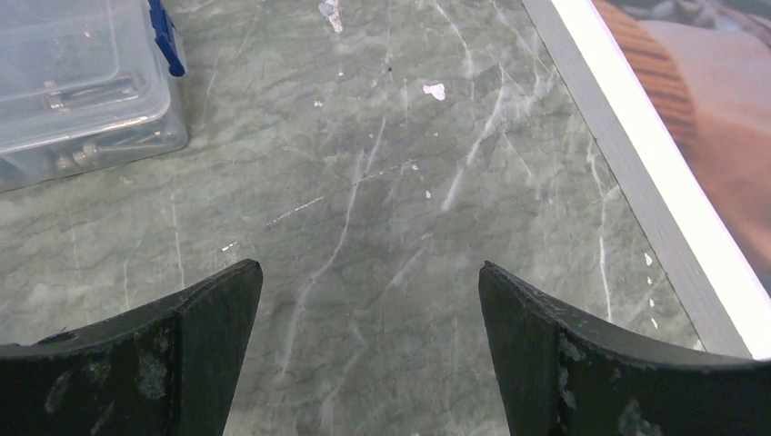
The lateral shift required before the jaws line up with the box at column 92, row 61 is 4.3in left.
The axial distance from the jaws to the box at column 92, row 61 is 2.4in.
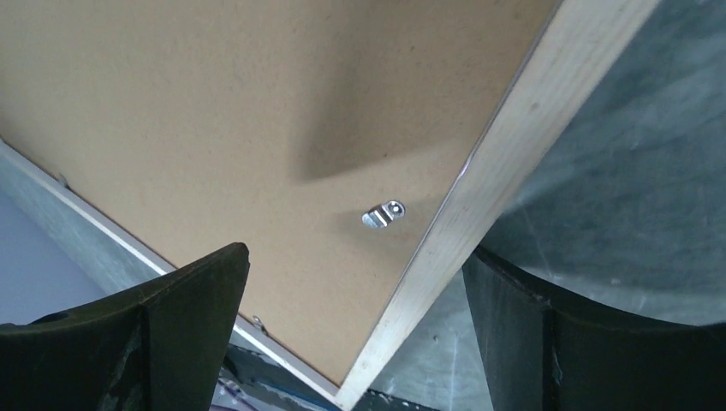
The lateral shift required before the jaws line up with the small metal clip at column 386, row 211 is 0.5in right.
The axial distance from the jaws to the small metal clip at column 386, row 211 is 0.5in.
